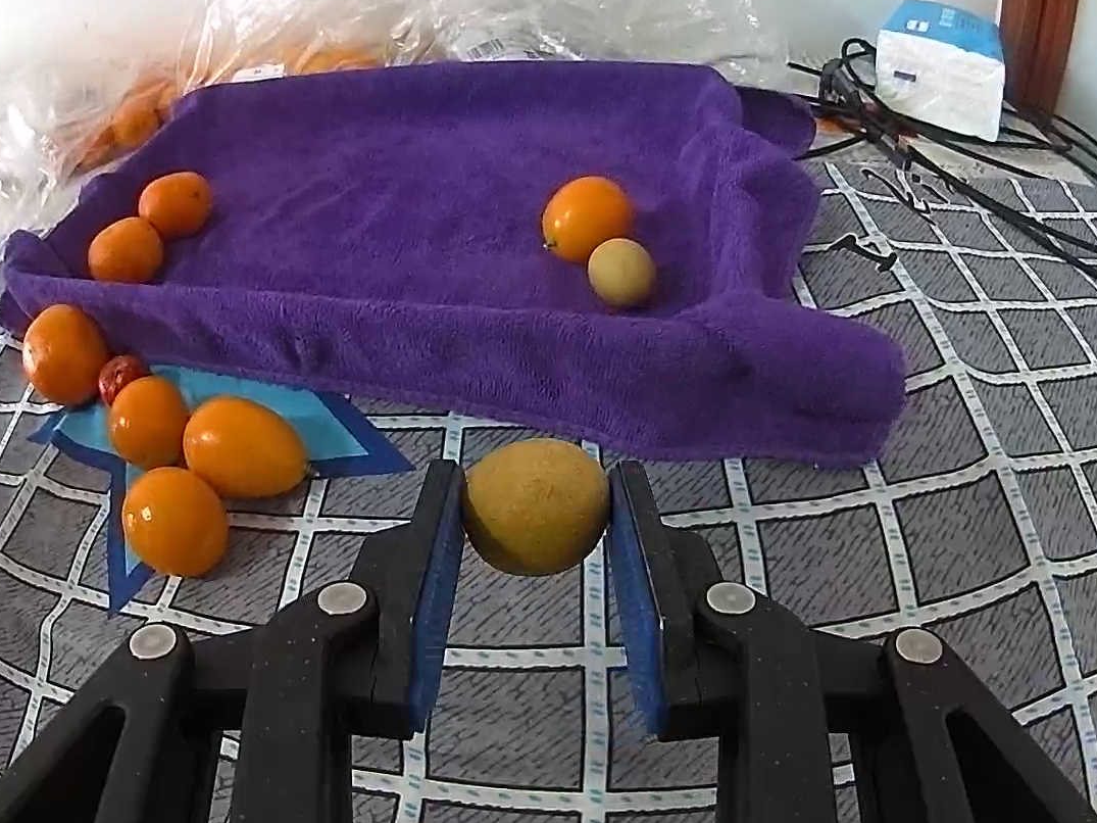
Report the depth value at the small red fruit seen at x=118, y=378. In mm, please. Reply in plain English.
The small red fruit seen at x=118, y=378 is at a depth of 202 mm.
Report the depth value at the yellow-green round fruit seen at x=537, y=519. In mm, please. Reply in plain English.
The yellow-green round fruit seen at x=537, y=519 is at a depth of 101 mm.
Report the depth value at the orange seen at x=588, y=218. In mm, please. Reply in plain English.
The orange seen at x=588, y=218 is at a depth of 233 mm.
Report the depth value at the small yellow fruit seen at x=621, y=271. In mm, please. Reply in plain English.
The small yellow fruit seen at x=621, y=271 is at a depth of 216 mm.
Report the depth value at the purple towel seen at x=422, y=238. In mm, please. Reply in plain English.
The purple towel seen at x=422, y=238 is at a depth of 268 mm.
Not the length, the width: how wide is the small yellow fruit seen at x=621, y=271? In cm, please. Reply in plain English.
The width of the small yellow fruit seen at x=621, y=271 is 2.6 cm.
